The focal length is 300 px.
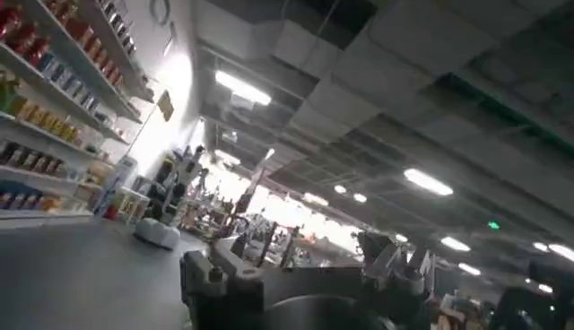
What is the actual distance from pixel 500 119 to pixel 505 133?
7.19 inches

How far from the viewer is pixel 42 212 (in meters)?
2.628

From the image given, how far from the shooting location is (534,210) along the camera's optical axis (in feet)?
15.317

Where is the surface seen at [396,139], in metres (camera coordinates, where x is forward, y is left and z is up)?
(4.804, -1.721, 0.511)

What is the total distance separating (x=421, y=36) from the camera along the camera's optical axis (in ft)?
8.780

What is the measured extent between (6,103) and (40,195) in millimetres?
1105

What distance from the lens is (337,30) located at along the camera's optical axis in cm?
370.1

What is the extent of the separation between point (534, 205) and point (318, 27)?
435.6 cm

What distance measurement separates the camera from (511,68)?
280.3 centimetres

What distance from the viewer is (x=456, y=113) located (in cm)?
353.8

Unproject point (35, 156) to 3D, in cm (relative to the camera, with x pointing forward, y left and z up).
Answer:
(227.2, 197.5, 11.2)

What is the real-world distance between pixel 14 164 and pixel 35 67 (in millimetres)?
795

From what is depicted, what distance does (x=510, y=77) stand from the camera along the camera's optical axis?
2875 millimetres

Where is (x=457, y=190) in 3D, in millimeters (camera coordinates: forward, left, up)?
(5400, -3059, -357)

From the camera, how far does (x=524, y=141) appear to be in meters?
3.640

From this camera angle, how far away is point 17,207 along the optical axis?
7.447 ft
